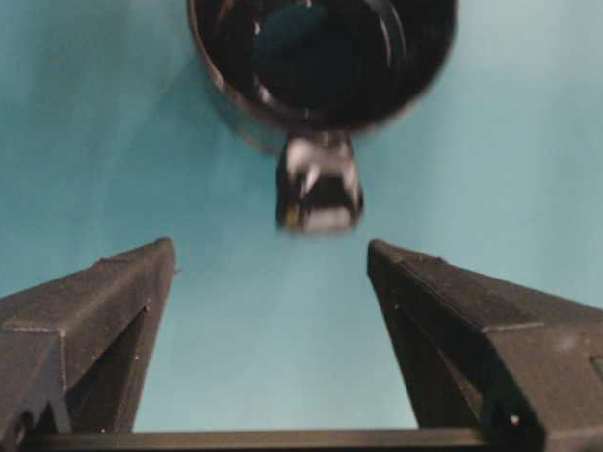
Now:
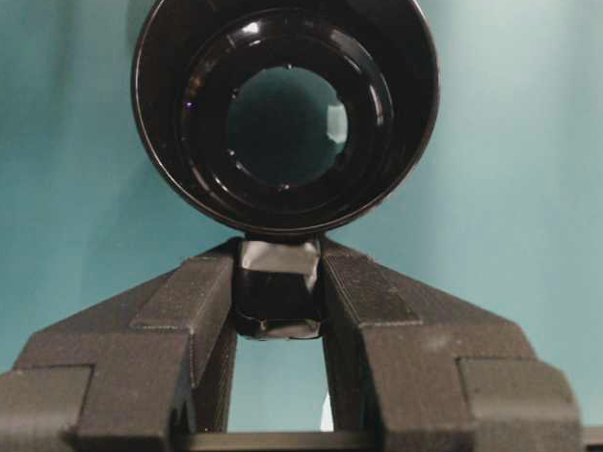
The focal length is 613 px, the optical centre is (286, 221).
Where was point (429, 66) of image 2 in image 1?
moved
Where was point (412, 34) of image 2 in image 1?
moved
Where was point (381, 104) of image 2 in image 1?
moved
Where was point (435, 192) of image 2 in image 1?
out of view
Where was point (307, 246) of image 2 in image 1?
moved
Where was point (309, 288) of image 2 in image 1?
moved
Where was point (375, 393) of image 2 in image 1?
on the gripper
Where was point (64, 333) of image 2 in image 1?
on the gripper
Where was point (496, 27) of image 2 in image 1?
out of view
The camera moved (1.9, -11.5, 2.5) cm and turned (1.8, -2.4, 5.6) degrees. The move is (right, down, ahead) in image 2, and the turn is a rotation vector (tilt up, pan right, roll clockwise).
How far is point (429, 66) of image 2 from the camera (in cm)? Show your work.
Match in image 1: it moved, so can't triangulate
Depth by eye ≈ 12.6 cm
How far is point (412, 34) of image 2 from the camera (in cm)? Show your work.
Match in image 1: it moved, so can't triangulate
Depth by eye ≈ 12.8 cm
